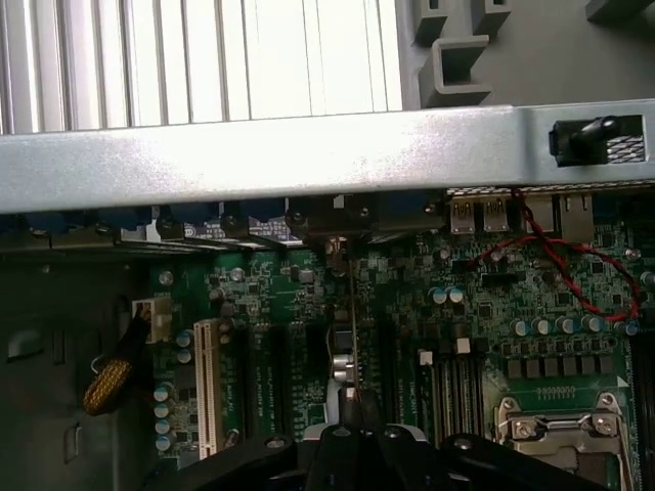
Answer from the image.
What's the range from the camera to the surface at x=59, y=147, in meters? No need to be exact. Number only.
0.08
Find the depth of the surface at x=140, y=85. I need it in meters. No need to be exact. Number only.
0.26
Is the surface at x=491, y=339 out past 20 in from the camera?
Nope.
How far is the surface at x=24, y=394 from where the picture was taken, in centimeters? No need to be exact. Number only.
15
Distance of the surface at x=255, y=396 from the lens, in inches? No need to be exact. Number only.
9
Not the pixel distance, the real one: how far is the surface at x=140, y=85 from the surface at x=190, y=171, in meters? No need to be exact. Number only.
0.22
